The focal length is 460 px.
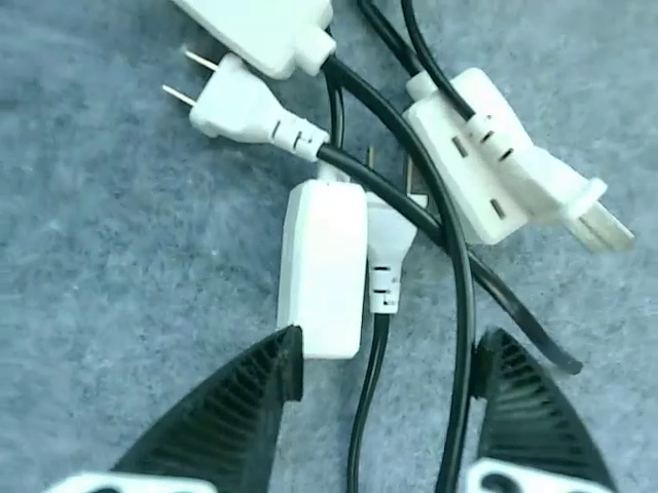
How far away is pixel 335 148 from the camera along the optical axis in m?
0.148

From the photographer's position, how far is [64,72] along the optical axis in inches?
5.49

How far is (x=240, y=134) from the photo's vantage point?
14.6cm

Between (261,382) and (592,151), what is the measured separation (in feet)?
0.451

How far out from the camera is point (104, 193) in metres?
0.144

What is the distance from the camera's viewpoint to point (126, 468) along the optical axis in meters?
0.078

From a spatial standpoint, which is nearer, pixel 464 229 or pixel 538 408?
pixel 538 408

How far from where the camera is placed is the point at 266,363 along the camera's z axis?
10.7cm

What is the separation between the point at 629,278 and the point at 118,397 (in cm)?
18.0

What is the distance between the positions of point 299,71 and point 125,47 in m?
0.054

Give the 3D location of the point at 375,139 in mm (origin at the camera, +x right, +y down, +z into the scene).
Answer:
(11, -37, 157)

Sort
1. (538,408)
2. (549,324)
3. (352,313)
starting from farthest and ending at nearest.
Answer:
(549,324), (352,313), (538,408)

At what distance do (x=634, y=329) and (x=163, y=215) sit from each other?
16.9 centimetres

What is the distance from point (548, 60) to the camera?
15.8cm

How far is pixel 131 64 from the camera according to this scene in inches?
5.56

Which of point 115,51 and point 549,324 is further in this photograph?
point 549,324

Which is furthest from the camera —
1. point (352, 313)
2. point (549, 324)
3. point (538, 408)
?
point (549, 324)

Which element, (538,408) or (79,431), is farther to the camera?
(79,431)

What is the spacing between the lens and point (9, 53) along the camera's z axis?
5.41 inches

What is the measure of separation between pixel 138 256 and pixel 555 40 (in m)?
0.155

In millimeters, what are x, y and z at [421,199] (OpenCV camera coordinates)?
(26, -16, 153)

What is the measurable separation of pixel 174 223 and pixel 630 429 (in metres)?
0.179

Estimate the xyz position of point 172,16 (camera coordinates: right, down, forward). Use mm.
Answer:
(-52, -70, 143)
